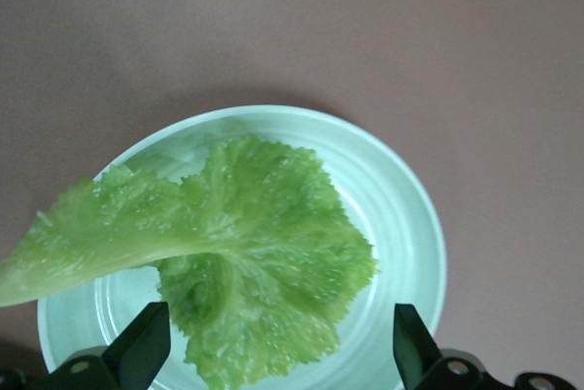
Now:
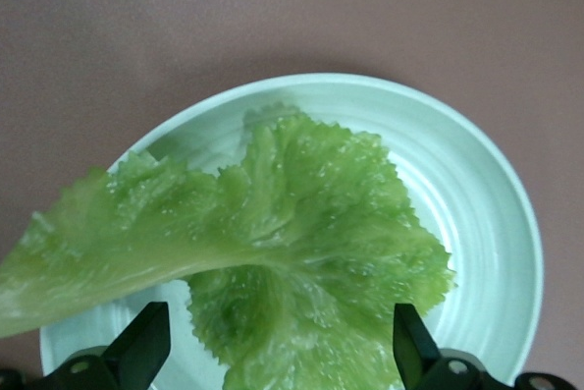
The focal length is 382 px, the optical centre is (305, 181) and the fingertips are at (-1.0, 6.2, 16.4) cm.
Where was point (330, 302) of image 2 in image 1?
[273, 283]
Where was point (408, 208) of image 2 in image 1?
[339, 209]
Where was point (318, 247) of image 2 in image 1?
[263, 239]
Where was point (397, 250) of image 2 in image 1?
[327, 242]
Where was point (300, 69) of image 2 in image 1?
[250, 100]
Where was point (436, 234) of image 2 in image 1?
[361, 229]
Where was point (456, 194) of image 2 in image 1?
[379, 197]
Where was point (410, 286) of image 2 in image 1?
[343, 272]
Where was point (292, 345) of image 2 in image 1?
[240, 317]
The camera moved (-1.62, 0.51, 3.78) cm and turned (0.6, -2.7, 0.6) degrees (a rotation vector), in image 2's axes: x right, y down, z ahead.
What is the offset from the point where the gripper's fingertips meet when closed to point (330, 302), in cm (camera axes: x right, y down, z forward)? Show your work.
Same point in image 1: (273, 283)
Lens distortion: small
With the camera's turn undone = (273, 283) rotated by (-0.6, 2.7, -0.6) degrees = (292, 287)
Shift in x = 292 - 330 = -38 px
Pixels from centre = 292 - 305 = -13 px
Depth = (focal length · move right - pixels from centre · move ahead) / shift = (382 · (-1.62) - (-13) · 3.78) / (-38) = (-618.84 - (-49.14)) / (-38) = -569.7 / (-38) = 15.0 cm
Right of the camera = (x - centre x) · depth / focal length = (330 - 305) · 15.0 / 382 = 1.0 cm
Down from the camera = (y - centre y) · depth / focal length = (302 - 181) · 15.0 / 382 = 4.8 cm
From the fingertips = (right, down, depth) - fingertips = (1.0, 4.8, 15.0) - (-1.0, 6.2, 16.4) = (2.0, -1.4, -1.4) cm
Between the fingers? maybe
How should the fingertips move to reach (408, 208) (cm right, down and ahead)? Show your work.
Same point in image 1: (339, 209)
Lens distortion: small
With the camera's turn undone = (339, 209) rotated by (-0.6, 2.7, -0.6) degrees = (358, 213)
Shift in x = 358 - 408 = -50 px
Pixels from centre = 358 - 305 = 53 px
Depth = (focal length · move right - pixels from centre · move ahead) / shift = (382 · (-1.62) - 53 · 3.78) / (-50) = (-618.84 - 200.34) / (-50) = -819.18 / (-50) = 16.4 cm
Right of the camera = (x - centre x) · depth / focal length = (408 - 305) · 16.4 / 382 = 4.4 cm
Down from the camera = (y - centre y) · depth / focal length = (208 - 181) · 16.4 / 382 = 1.2 cm
From the fingertips = (right, down, depth) - fingertips = (4.4, 1.2, 16.4) - (-1.0, 6.2, 16.4) = (5.4, -5.0, 0.0) cm
Between the fingers? no
